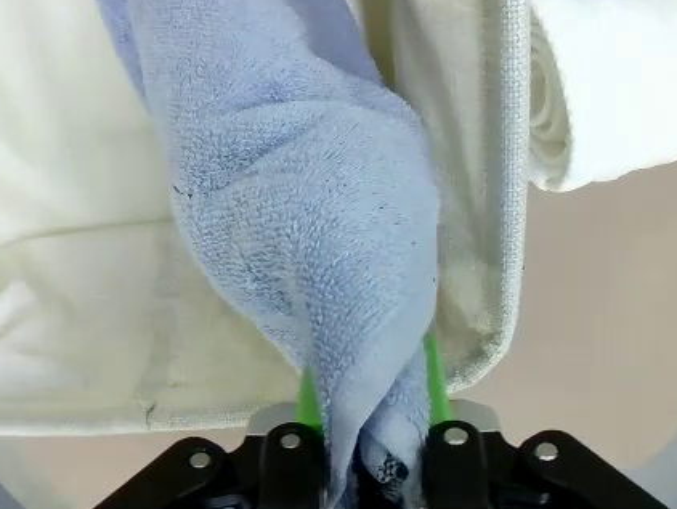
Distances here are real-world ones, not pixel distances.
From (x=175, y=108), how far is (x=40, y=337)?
0.491 feet

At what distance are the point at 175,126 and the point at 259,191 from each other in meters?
0.035

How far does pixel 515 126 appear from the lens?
14.8 cm

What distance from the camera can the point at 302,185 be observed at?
5.16 inches

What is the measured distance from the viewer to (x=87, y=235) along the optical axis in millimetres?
283

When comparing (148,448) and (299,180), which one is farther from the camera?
(148,448)

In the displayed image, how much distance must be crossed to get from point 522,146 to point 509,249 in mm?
33

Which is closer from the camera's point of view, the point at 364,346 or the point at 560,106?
the point at 364,346

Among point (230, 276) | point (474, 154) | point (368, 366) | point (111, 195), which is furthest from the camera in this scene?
point (111, 195)

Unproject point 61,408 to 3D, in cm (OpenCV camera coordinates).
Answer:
(-11.1, 6.3, 21.1)

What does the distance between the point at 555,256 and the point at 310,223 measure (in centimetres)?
26.9

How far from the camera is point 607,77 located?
211 millimetres

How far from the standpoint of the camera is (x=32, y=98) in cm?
24.5

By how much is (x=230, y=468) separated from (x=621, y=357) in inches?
16.24

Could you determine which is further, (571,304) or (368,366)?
(571,304)

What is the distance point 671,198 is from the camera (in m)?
0.343

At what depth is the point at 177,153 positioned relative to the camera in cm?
14.7

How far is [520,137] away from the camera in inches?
5.91

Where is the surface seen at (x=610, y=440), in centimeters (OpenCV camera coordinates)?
(26.1, 18.4, 50.3)

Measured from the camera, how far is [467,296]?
7.94 inches

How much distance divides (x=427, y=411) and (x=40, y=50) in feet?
0.758

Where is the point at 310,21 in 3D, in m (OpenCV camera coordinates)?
(-0.009, -0.070, 0.166)

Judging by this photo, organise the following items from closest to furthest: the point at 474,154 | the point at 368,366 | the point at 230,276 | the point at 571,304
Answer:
1. the point at 368,366
2. the point at 230,276
3. the point at 474,154
4. the point at 571,304
